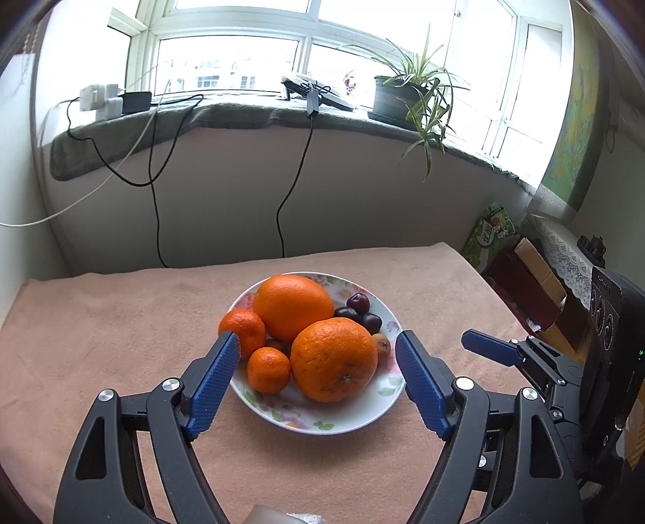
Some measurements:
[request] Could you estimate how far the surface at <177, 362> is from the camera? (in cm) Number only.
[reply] 20
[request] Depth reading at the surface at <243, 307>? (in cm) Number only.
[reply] 24
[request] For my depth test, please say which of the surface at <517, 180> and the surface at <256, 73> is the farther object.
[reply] surface at <256, 73>
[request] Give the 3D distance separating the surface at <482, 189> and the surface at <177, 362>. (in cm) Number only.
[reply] 86
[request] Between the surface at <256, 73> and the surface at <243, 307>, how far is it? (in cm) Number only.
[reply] 115
